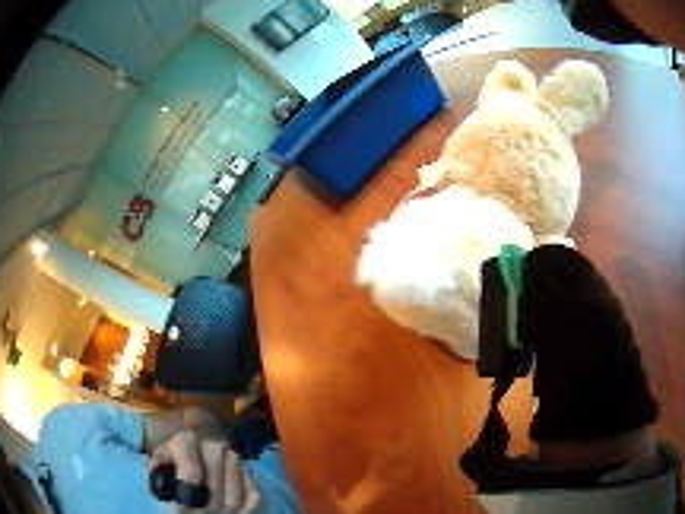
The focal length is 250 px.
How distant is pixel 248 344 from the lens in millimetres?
662

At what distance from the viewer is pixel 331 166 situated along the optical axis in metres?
0.29

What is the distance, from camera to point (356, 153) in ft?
0.94

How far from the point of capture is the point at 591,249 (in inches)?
3.81

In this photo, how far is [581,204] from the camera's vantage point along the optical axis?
0.11 meters

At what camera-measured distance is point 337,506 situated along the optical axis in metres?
0.12

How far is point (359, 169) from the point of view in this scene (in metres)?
0.30

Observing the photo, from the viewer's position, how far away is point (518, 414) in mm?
85

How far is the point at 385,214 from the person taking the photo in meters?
0.25
